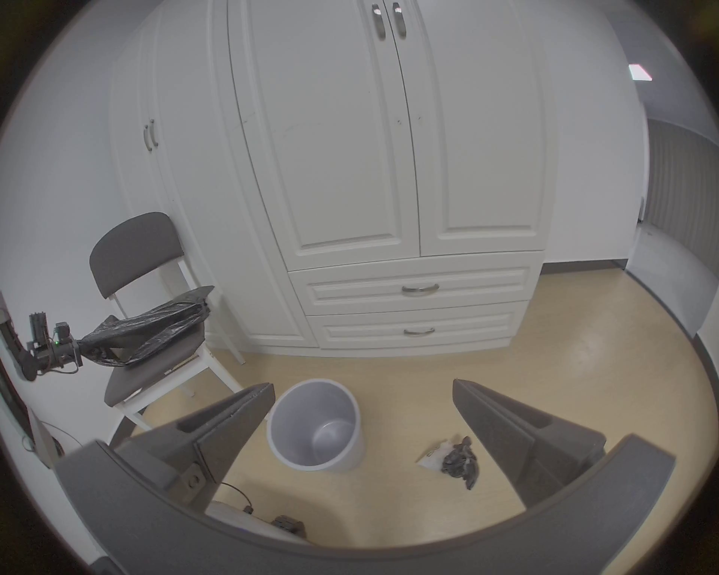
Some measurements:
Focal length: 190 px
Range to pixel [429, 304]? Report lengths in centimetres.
59.4 centimeters

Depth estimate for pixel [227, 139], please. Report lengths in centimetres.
37.3 centimeters

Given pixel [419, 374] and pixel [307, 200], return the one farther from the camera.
pixel [419, 374]

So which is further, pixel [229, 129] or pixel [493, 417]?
pixel [229, 129]

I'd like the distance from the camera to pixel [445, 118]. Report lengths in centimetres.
31.8 centimeters

